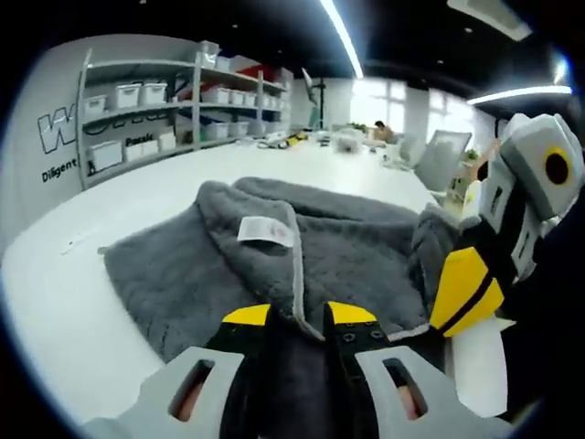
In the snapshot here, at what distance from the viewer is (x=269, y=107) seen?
3499mm

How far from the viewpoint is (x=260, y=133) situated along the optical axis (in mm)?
3364

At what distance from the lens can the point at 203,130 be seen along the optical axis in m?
2.658

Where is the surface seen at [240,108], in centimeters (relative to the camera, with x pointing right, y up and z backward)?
(-96.3, 193.6, -290.2)

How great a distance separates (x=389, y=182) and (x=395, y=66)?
17.274 ft

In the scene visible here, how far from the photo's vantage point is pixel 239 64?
3.020 metres

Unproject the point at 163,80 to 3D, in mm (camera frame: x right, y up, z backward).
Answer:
(-1857, 1935, -1702)

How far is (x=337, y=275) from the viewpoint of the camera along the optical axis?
162mm

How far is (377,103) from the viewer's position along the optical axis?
4.676 meters

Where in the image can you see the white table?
(64, 275)

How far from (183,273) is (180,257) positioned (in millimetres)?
26

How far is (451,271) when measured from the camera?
79 millimetres

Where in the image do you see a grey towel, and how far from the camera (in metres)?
(347, 248), 0.197 metres

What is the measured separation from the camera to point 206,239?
0.203 metres

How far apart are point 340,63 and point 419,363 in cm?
573.4

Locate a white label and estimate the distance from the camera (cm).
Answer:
(266, 231), 17.8 cm

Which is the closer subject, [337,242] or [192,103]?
[337,242]

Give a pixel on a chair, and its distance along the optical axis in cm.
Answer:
(439, 160), 84.0 cm

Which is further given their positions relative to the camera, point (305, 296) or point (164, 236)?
point (164, 236)

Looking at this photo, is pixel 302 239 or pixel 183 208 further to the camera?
pixel 183 208

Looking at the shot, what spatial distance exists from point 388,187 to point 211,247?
41.1 centimetres
